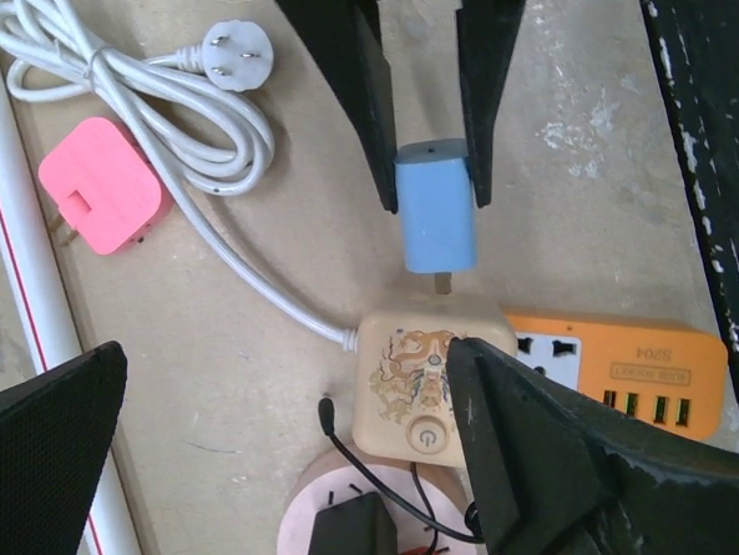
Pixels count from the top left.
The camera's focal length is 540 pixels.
Work out how far left or right the pink adapter near (100, 181) is from the claw. Answer in centimeters.
11.1 cm left
Estimate the left/right move needed to align the gripper with the orange power strip near (643, 364). Answer in centimeters.
15.0 cm right
Along the approach direction, how far must the gripper still advance to reach the pink adapter near (100, 181)? Answer in centimeters.
approx. 14.2 cm
